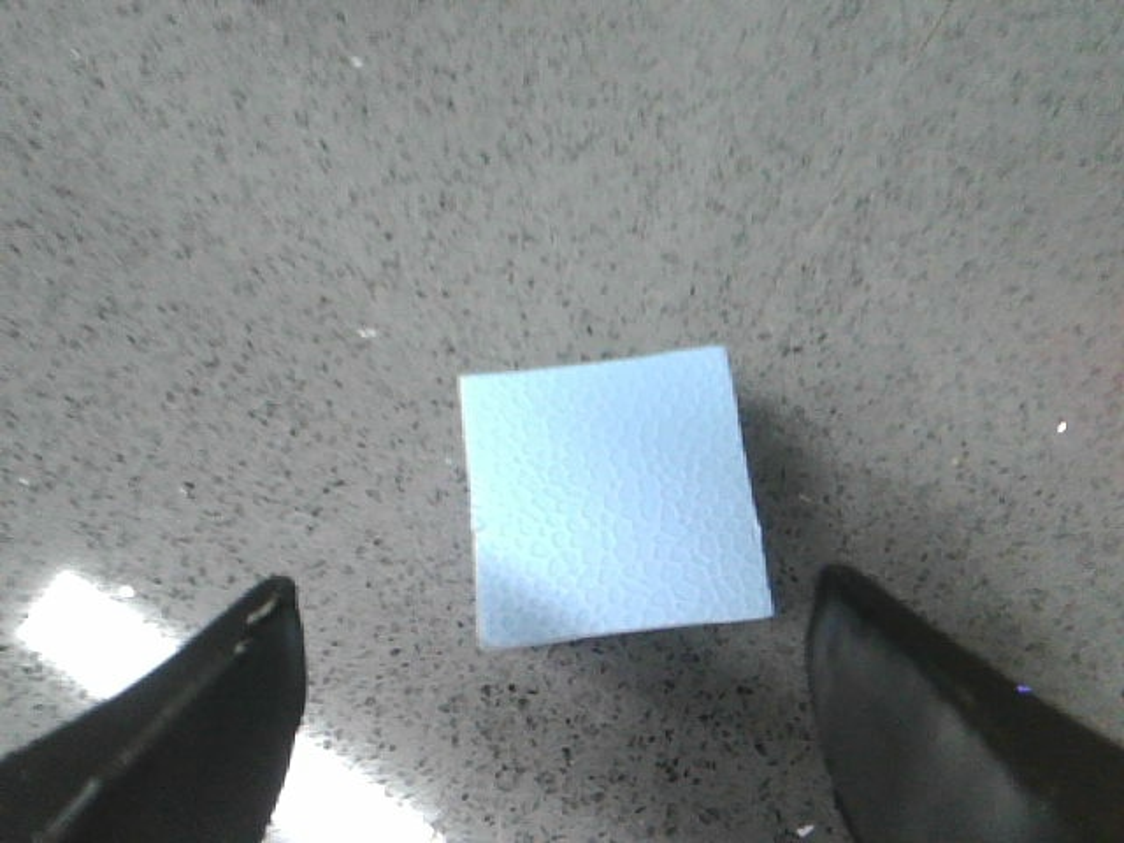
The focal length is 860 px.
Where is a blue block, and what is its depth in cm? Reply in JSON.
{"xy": [615, 517], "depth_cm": 18.2}
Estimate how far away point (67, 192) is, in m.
0.267
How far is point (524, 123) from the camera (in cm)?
27.7
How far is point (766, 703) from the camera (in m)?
0.229
